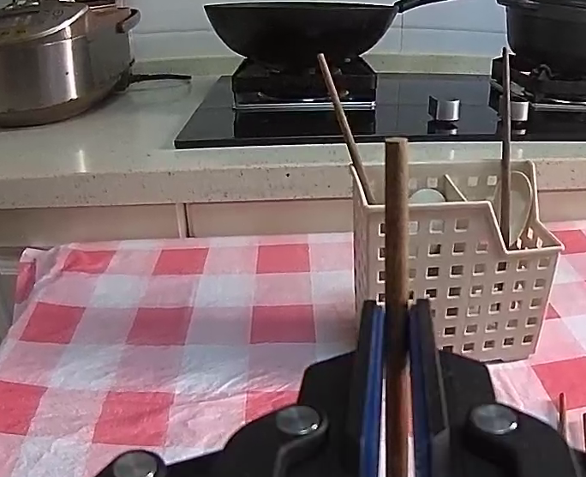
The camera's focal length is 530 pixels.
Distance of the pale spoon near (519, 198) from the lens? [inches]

15.6 in.

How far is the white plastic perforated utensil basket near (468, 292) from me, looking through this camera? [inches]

It's roughly 14.2 in from the lens.

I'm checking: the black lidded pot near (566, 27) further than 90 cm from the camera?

no

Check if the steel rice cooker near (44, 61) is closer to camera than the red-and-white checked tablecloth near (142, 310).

no

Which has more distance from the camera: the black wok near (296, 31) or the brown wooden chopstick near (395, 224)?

The more distant is the black wok.

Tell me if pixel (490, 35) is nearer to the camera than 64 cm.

no

